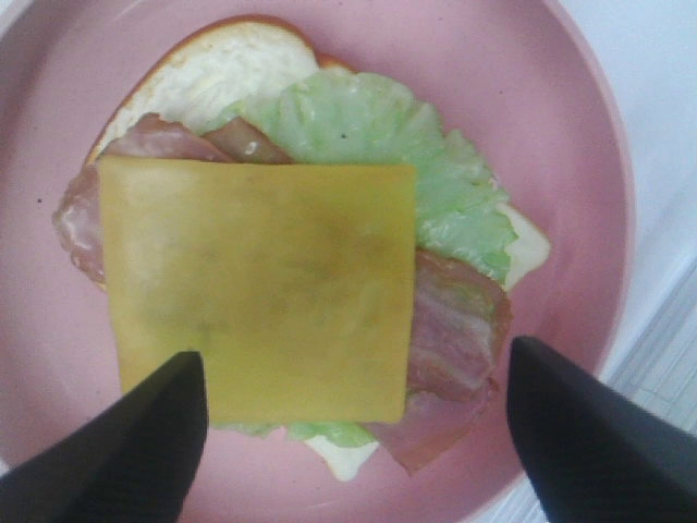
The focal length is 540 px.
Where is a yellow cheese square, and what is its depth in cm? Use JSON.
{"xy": [272, 269], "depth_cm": 14.9}
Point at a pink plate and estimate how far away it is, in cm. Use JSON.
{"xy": [512, 75], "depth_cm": 18.2}
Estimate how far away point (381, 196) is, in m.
0.153
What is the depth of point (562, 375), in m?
0.099
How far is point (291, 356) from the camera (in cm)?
15.7
